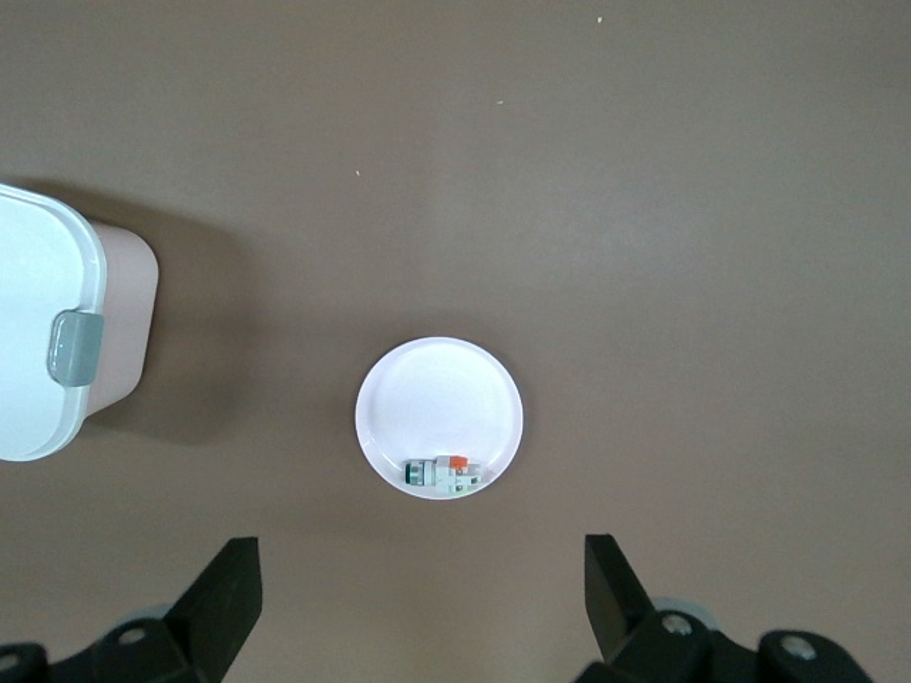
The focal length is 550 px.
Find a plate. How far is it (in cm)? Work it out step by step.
Position in the image: (427, 392)
Edges: (355, 419), (523, 419)
Size in the image = 523 - 355 = 168 px
Real size ≈ 18.6 cm
Depth = focal length × real size / size in the image = 550 × 18.6 / 168 = 60.9 cm
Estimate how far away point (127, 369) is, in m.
0.583
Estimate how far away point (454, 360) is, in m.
0.612
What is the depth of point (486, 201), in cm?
59.3
